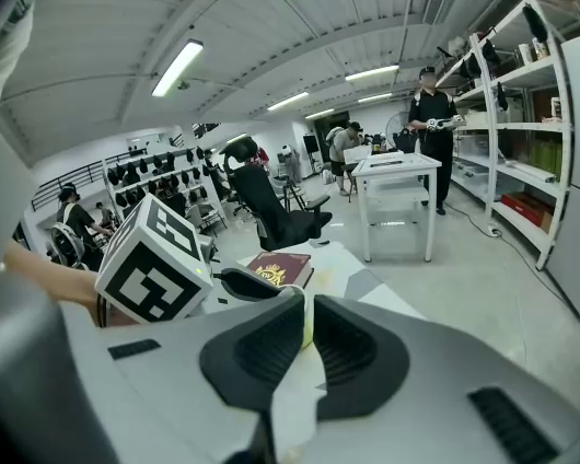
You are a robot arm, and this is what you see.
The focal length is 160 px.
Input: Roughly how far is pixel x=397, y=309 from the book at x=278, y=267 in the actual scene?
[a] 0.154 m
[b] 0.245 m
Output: [b] 0.245 m
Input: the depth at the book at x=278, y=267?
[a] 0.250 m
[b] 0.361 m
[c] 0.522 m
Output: [b] 0.361 m
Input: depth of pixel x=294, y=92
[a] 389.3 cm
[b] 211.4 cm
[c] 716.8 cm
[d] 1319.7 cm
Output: [a] 389.3 cm
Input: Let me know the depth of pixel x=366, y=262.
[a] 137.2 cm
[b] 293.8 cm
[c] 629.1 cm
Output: [a] 137.2 cm
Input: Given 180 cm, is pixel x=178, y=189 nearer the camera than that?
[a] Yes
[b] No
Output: [b] No
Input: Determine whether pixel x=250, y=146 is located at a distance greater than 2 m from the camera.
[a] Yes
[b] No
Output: [b] No
